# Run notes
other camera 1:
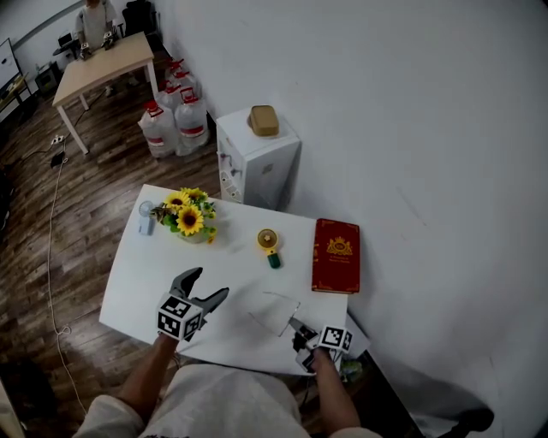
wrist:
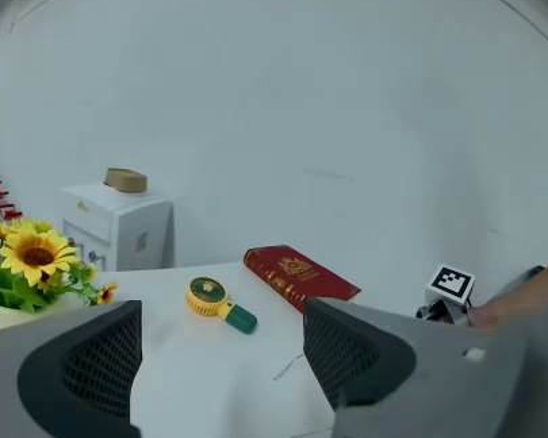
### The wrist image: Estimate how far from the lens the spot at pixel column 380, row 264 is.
72.1 cm

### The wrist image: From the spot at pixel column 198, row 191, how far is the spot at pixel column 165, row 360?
59.9 cm

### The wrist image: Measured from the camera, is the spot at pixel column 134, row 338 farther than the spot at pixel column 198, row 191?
Nope

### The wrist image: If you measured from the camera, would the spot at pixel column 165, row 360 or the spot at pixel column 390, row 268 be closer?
The spot at pixel column 165, row 360

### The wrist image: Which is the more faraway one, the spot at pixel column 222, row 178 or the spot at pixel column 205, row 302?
The spot at pixel column 222, row 178

